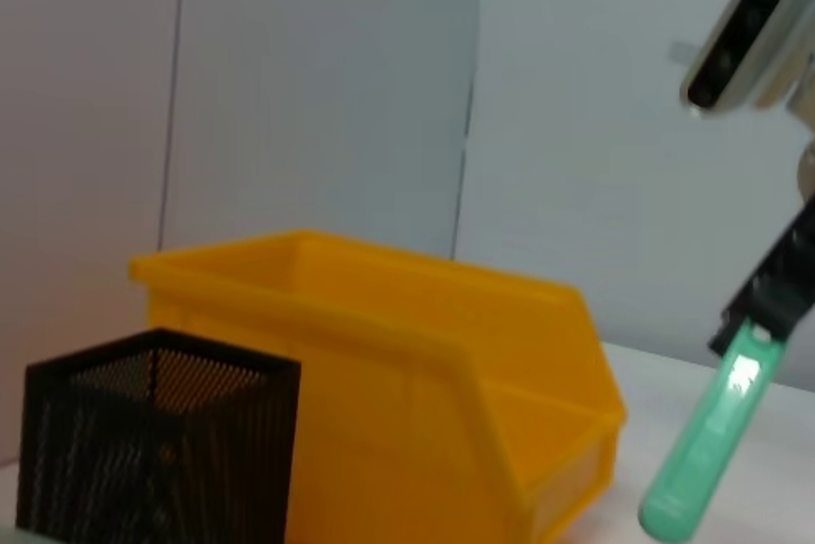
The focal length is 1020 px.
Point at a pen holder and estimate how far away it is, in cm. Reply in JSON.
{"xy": [149, 447], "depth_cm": 34.4}
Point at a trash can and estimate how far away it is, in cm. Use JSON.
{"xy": [417, 382], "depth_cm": 43.4}
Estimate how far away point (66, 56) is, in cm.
52.9
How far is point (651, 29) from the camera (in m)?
0.910
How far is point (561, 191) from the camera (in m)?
0.945
